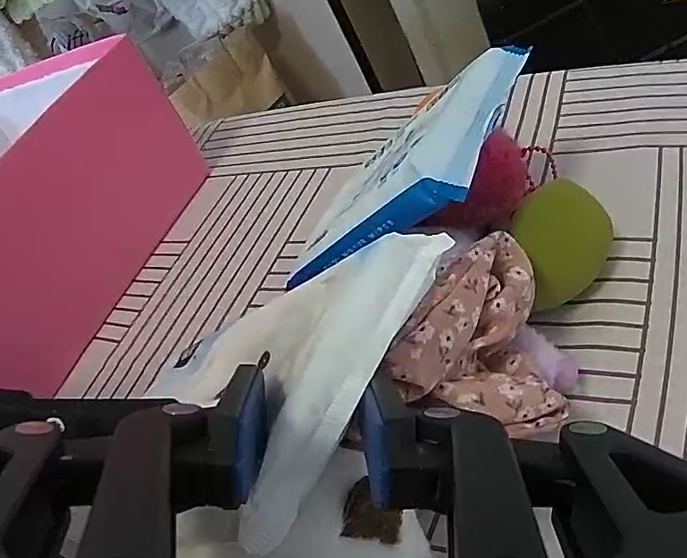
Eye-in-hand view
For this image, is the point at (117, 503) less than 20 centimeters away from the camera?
yep

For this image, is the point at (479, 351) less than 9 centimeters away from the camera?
nope

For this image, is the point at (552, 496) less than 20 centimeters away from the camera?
yep

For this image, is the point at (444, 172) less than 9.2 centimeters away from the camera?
nope

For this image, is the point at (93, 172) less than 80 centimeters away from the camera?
yep

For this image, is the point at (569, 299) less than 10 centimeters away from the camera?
nope

